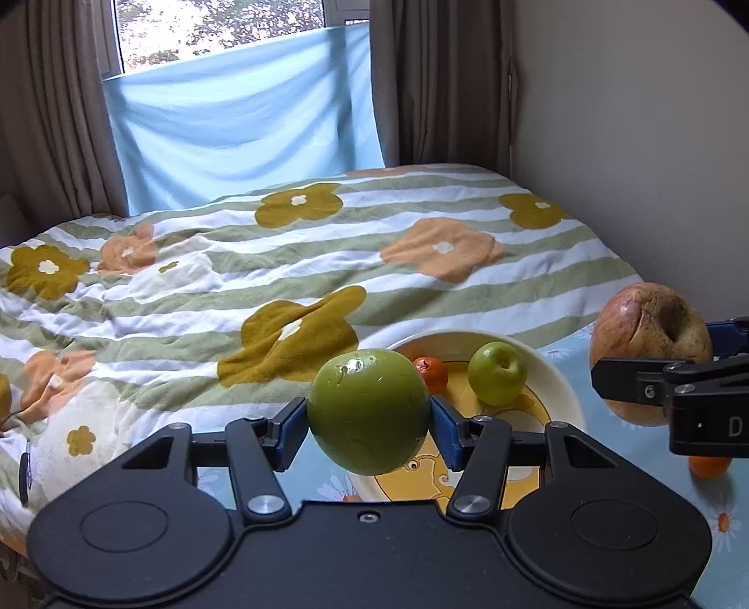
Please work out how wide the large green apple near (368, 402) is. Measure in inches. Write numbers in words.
two inches

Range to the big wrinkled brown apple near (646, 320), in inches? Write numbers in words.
five inches

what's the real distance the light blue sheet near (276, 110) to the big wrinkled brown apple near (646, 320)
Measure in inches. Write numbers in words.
fifty-six inches

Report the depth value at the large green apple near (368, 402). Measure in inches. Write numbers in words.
five inches

